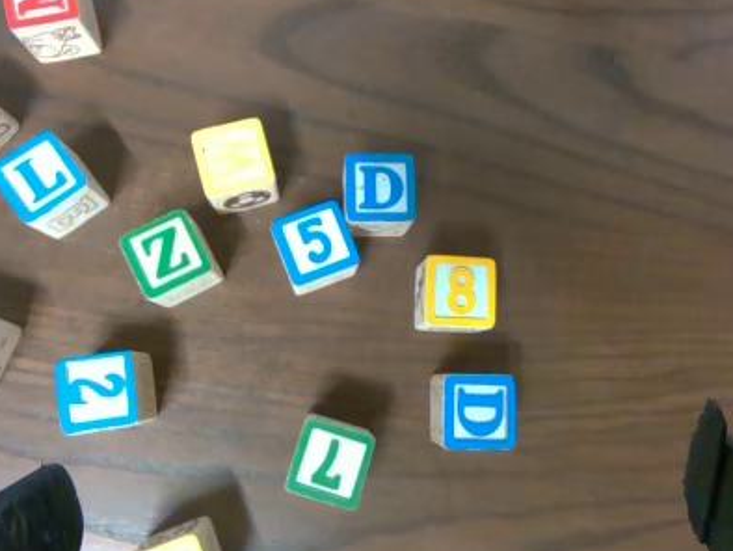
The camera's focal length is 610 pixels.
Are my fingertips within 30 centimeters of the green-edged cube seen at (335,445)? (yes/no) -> yes
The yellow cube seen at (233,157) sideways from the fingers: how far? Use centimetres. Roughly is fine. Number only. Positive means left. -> 6
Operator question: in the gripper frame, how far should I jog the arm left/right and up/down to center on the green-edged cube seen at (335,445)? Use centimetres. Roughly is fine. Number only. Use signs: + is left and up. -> [1, -9]
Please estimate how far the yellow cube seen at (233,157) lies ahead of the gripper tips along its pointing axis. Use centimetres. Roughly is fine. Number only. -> 19
